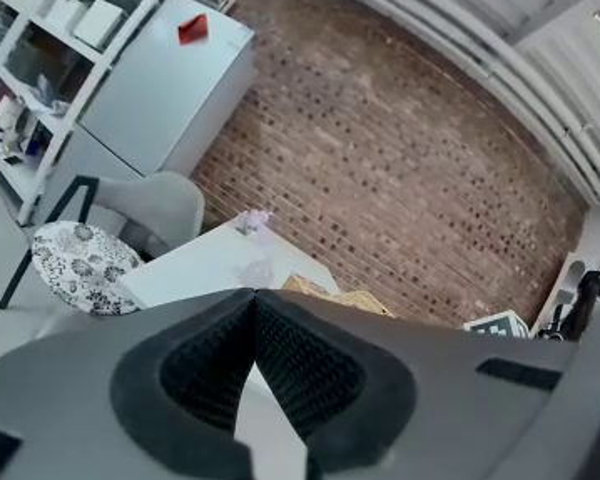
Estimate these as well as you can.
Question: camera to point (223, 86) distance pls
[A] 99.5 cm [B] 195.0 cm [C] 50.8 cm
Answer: A

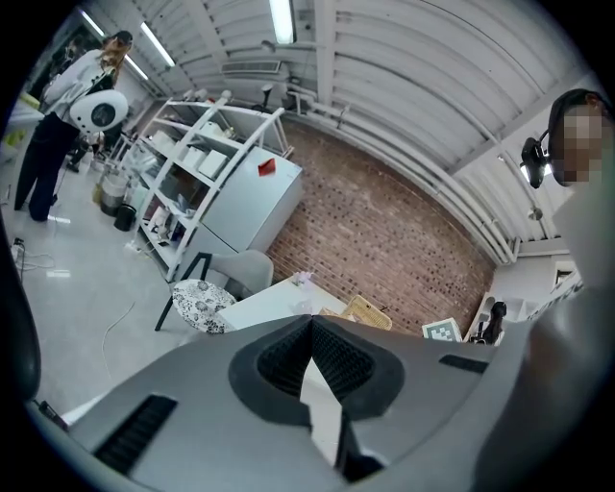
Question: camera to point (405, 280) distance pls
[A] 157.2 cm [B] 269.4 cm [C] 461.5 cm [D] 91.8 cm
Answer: A

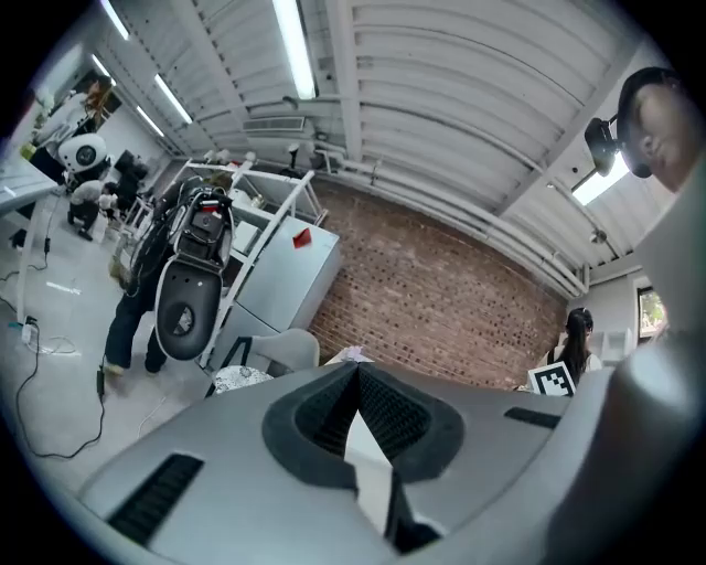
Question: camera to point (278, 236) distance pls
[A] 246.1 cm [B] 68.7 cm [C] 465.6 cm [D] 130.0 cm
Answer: D

